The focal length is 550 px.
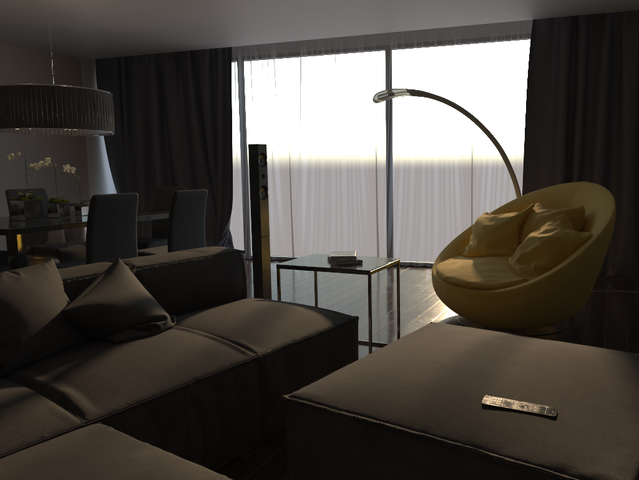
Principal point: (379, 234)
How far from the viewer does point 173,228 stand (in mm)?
4131

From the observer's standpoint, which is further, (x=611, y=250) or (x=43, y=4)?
(x=611, y=250)

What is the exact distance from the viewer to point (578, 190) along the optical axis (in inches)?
160

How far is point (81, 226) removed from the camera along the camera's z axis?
3.85 m

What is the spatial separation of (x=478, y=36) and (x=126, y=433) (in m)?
5.28

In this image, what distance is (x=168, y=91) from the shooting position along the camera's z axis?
6.77m

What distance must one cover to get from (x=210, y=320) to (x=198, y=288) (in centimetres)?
41

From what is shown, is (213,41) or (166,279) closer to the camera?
(166,279)

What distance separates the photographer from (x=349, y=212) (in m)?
6.51

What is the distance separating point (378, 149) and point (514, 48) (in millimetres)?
1800

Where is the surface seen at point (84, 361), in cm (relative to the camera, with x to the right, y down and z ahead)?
(-102, 44, 190)

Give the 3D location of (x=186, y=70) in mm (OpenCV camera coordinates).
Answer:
(-2349, -1997, 6687)

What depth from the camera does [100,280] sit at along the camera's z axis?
2.32 m

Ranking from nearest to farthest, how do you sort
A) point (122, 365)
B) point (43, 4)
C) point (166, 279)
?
1. point (122, 365)
2. point (166, 279)
3. point (43, 4)

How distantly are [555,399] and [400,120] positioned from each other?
16.0ft

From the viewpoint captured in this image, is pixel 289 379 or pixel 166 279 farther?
pixel 166 279

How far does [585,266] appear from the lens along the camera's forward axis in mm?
3278

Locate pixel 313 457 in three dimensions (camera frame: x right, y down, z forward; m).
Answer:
(-0.21, 0.68, 1.69)

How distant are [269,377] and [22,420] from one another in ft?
2.78

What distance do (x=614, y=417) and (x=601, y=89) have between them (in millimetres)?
4336

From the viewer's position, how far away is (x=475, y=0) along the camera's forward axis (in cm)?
459

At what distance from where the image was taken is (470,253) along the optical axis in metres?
4.25

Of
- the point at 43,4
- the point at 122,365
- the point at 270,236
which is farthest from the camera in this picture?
the point at 270,236
